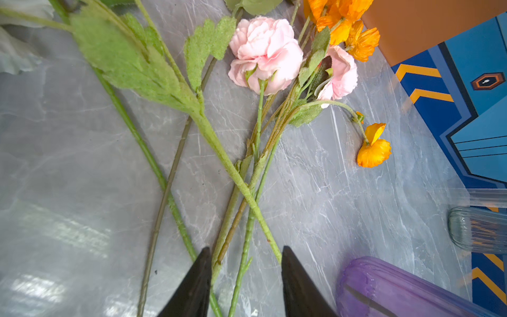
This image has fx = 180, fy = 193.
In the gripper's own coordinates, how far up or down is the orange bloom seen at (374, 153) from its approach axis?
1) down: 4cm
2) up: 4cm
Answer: 1)
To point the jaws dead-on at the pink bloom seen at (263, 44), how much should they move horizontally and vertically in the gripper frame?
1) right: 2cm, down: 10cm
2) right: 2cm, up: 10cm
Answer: 2)
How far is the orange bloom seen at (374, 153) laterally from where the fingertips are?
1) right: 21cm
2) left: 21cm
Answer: 1)
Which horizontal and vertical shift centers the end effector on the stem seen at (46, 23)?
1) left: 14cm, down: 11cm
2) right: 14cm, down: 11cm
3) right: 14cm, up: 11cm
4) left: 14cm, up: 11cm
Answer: 4)
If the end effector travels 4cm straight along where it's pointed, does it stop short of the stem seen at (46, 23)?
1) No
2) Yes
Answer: 2)
